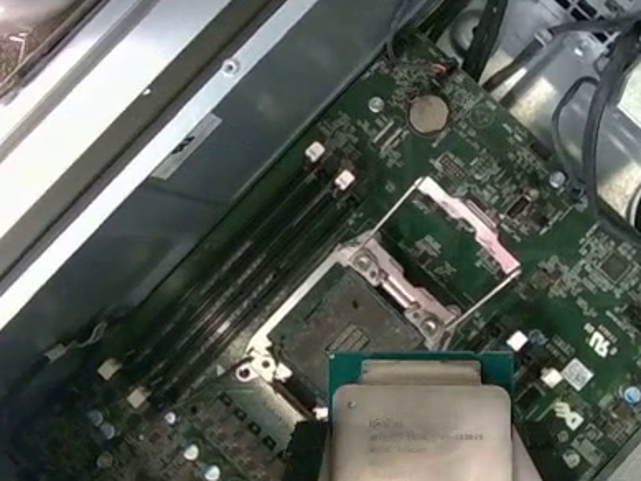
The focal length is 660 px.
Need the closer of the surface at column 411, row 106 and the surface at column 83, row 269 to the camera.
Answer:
The surface at column 83, row 269 is closer.
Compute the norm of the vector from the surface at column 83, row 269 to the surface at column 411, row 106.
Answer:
Roughly 17.3 centimetres.
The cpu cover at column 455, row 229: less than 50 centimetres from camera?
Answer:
yep
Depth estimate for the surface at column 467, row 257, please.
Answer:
It's about 33.0 centimetres away.
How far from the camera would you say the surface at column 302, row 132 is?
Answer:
33.9 centimetres, roughly.
